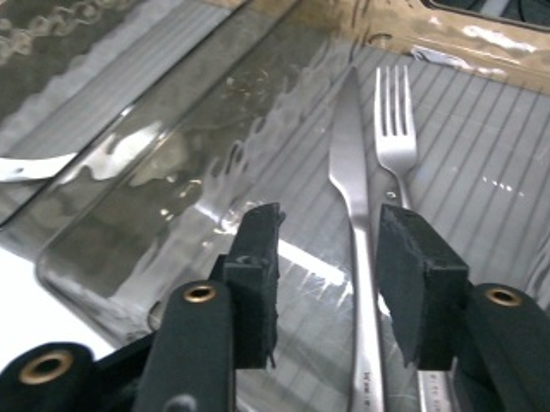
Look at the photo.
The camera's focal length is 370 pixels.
Input: The knife @ (358, 225) and the point at (107, 54): which of them is farther from the lens?
Output: the point at (107, 54)
Input: distance from camera to the point at (85, 150)?
Output: 14.9 centimeters
Input: I want the one farther from the camera, the point at (61, 102) or the point at (389, 388).
Output: the point at (61, 102)
